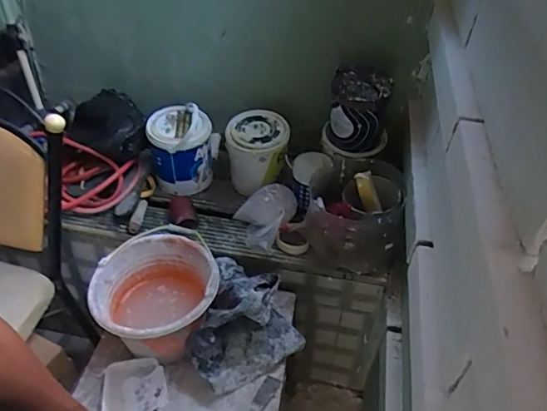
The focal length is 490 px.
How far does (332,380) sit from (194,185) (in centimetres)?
73.6

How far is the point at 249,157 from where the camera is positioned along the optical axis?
1.299 metres

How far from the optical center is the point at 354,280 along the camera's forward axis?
122.6cm

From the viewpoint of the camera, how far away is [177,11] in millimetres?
1333

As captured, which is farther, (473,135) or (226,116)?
(226,116)

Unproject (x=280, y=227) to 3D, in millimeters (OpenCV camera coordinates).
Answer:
(18, 57, 1255)

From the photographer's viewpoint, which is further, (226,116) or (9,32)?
(226,116)

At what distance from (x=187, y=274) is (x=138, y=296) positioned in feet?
0.412

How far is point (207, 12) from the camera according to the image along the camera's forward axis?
1327mm

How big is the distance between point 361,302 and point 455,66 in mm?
639

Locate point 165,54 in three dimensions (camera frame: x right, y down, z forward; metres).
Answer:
(-0.310, -0.435, 1.409)

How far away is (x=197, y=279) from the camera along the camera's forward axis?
118.6 cm

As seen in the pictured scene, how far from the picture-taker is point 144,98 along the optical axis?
4.857 feet

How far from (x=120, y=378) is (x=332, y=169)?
2.286 ft

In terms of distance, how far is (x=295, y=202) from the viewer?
1312 millimetres

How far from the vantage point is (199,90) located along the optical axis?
1.460 meters

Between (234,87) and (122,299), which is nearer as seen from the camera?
(122,299)

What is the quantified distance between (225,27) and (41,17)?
0.521 metres

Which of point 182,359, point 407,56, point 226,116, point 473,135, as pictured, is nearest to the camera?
point 473,135

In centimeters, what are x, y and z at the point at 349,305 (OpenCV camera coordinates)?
(20.2, 26.6, 129.7)

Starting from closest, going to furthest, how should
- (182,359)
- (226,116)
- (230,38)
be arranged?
1. (182,359)
2. (230,38)
3. (226,116)

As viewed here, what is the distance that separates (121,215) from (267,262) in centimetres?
40.7

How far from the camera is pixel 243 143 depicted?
1.286 m
